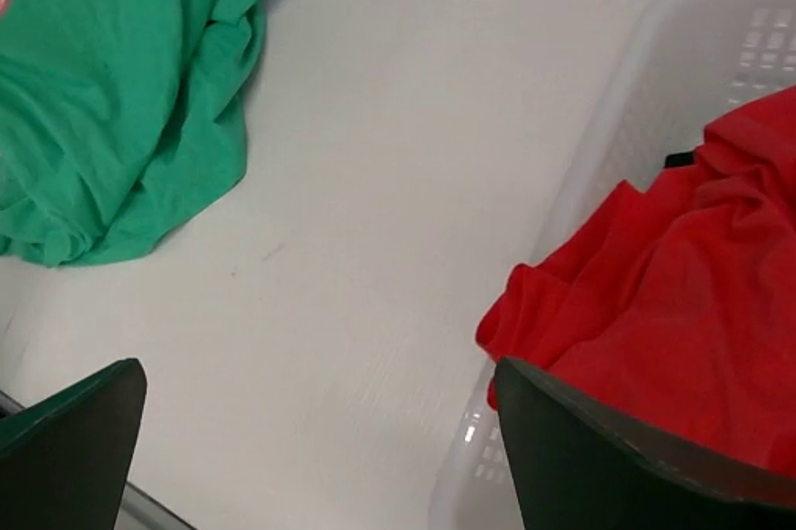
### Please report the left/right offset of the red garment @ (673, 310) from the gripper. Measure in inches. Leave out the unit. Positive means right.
+6.0

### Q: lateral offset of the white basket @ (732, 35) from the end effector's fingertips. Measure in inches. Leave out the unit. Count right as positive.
+8.8

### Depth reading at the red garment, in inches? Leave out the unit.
10.3

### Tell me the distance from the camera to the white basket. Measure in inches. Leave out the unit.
12.9

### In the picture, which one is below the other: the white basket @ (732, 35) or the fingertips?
the fingertips

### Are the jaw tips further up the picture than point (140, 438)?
yes

